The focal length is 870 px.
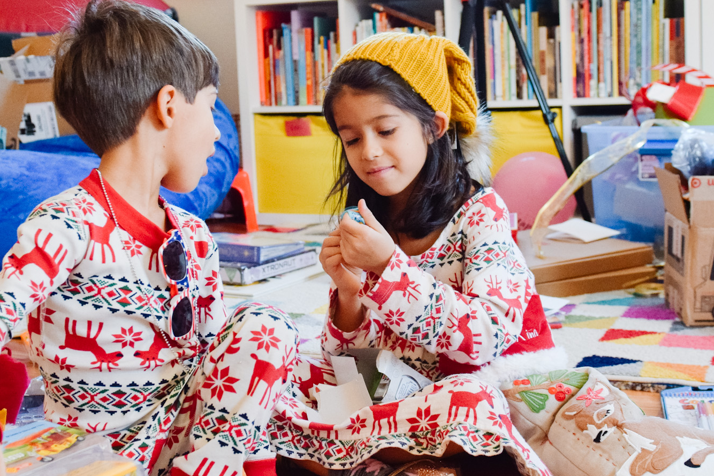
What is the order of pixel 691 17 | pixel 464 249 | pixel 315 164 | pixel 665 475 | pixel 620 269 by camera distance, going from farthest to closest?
pixel 315 164
pixel 691 17
pixel 620 269
pixel 464 249
pixel 665 475

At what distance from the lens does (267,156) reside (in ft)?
10.3

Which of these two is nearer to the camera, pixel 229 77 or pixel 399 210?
pixel 399 210

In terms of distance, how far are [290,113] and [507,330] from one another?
212cm

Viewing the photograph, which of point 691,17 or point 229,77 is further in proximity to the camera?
point 229,77

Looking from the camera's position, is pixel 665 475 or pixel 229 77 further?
pixel 229 77

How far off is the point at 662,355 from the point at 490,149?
1.68 feet

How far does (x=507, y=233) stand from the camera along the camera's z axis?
119cm

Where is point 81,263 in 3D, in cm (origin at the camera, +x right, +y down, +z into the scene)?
(-29, 3, 90)

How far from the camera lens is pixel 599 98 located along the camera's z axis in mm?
2733

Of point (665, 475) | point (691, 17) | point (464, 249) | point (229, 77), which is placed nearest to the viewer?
point (665, 475)

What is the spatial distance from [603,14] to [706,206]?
47.1 inches

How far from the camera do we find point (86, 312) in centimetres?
94

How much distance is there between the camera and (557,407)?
3.72 ft

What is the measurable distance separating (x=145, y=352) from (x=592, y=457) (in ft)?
1.76

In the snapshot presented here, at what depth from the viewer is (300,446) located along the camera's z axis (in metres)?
1.13

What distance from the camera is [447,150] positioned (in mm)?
1272

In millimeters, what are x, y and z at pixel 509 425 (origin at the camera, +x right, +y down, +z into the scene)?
(176, 216, 1026)

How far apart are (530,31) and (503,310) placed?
6.17ft

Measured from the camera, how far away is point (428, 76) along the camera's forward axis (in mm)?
1203

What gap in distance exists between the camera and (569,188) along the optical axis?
2095 mm

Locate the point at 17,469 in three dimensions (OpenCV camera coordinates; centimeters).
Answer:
(-30, 20, 77)

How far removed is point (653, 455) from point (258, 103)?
236cm
